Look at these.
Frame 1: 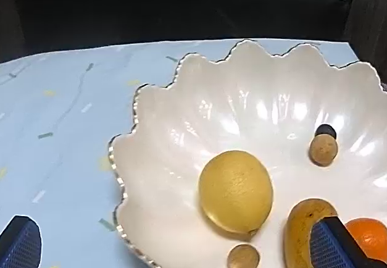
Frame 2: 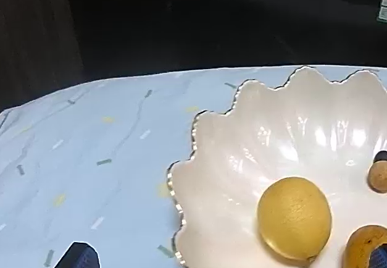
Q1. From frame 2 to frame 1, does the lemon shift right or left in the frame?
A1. Left

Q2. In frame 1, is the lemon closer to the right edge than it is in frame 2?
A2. No

